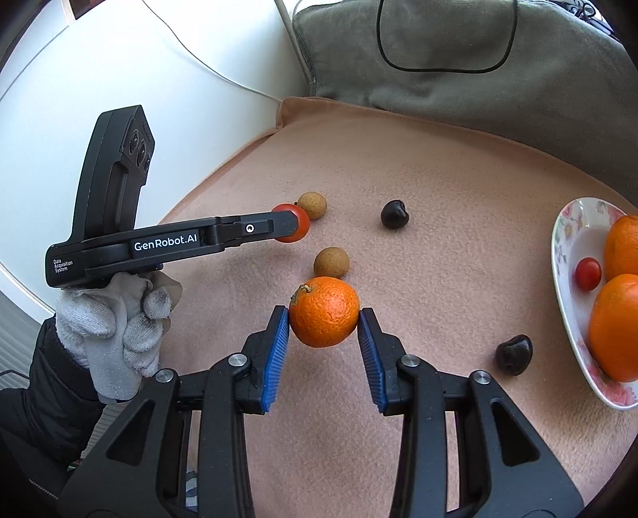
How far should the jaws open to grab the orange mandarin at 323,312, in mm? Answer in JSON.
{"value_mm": 34}
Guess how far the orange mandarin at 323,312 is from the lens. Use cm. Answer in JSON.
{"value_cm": 10.9}
